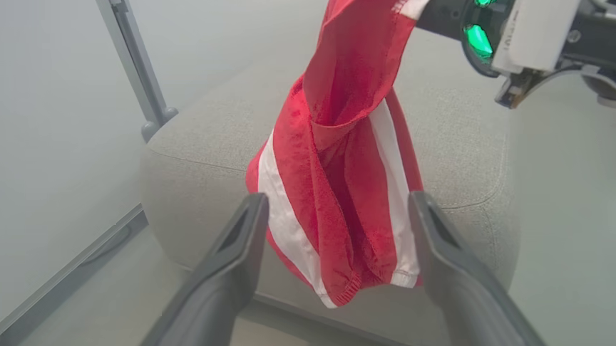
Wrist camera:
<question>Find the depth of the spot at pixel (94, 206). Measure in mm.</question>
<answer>774 millimeters.</answer>
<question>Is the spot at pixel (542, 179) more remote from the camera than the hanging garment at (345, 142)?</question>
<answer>Yes.</answer>
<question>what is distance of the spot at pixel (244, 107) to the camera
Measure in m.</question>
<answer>0.553 meters.</answer>
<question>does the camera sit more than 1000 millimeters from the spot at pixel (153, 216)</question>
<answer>No.</answer>
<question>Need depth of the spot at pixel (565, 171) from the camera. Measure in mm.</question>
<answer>881 millimeters.</answer>
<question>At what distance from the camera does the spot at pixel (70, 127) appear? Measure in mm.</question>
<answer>706 millimeters.</answer>
